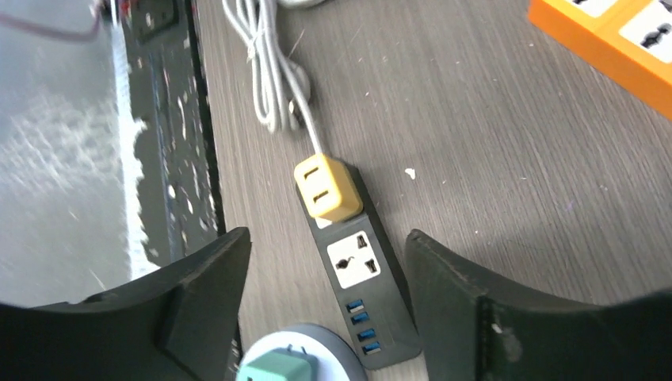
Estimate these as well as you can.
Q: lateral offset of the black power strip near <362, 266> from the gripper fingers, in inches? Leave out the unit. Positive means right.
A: 1.0
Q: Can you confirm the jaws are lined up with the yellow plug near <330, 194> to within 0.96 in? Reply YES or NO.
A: NO
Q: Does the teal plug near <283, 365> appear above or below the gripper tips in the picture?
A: below
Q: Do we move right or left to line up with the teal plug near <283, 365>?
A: left
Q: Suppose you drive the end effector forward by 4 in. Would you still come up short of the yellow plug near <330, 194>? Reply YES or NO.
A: NO
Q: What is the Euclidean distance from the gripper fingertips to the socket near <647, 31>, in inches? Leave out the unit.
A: 9.2
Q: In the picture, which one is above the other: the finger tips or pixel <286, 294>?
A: the finger tips
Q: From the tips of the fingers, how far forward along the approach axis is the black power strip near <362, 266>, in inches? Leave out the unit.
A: 1.6
